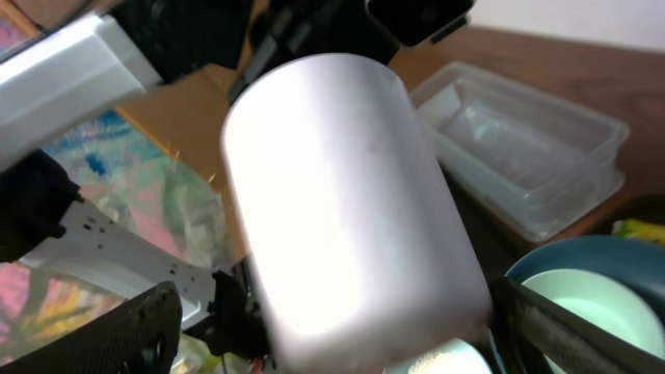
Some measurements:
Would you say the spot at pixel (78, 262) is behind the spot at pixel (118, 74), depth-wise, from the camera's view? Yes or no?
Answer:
Yes.
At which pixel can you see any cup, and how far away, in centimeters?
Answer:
(343, 197), 9cm
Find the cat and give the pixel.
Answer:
Not in view.
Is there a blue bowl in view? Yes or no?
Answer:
Yes.
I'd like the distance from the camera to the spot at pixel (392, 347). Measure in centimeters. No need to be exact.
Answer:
8cm.
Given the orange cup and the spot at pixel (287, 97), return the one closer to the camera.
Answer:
Can't see any orange cup.
